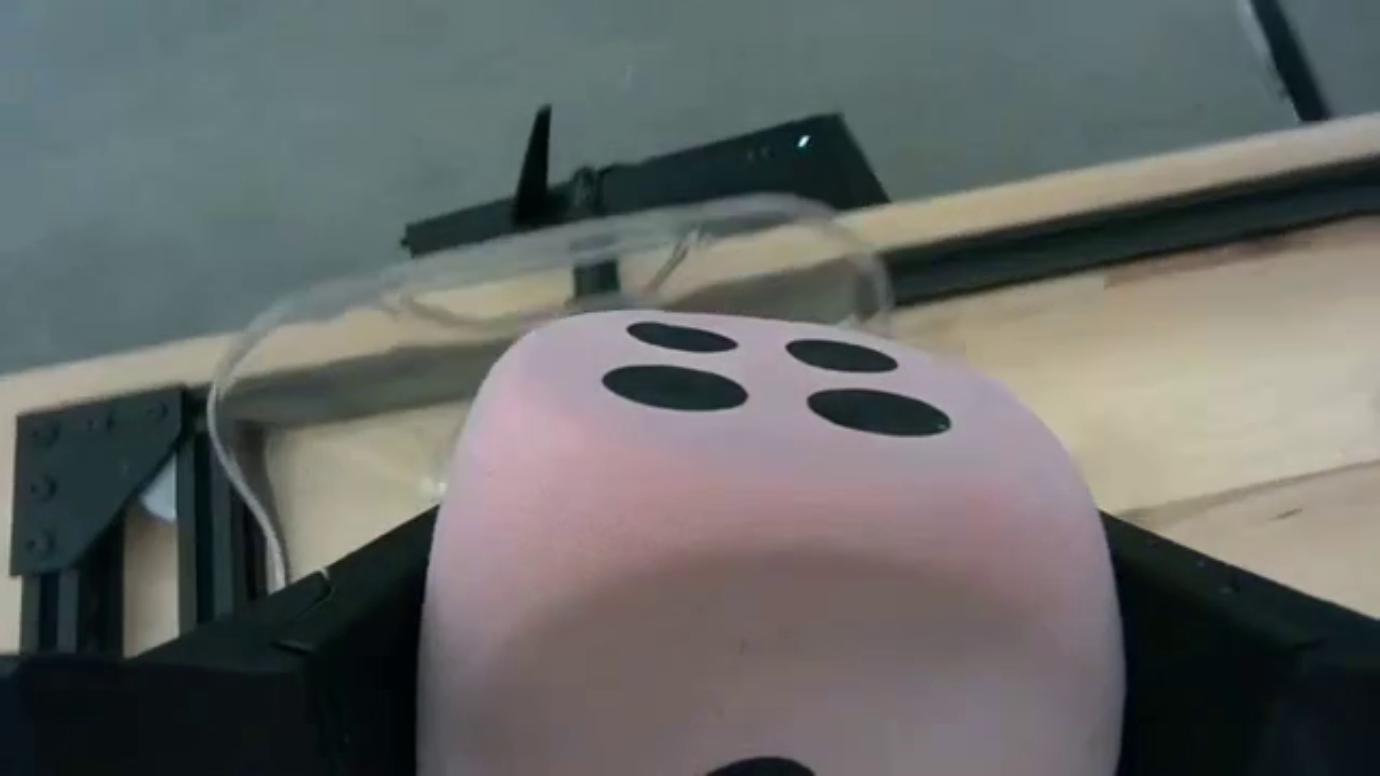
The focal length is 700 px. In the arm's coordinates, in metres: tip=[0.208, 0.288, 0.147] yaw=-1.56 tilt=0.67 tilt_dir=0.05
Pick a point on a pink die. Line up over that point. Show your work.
Pink die: pixel (766, 565)
Where the gripper would land: (758, 516)
Error right in the image ≈ -0.002 m
Error up in the image ≈ -0.012 m
Image right, in the arm's axes = (cos(yaw), sin(yaw)) = (cos(-1.56), sin(-1.56)) = (0.011, -1.000)
Image up, in the arm's axes = (-sin(yaw), cos(yaw)) = (1.000, 0.011)
Move = error right · image right + error up · image up = -0.002 · (0.011, -1.000) + (-0.012) · (1.000, 0.011) = (-0.012, 0.002) m
Target = tip + move = (0.208, 0.288) + (-0.012, 0.002) = (0.196, 0.290) m
Length of the move = √((-0.012)² + 0.002²) = 0.012 m
Lined up before the move (within 0.02 m)? 0.012 < 0.02, so yes
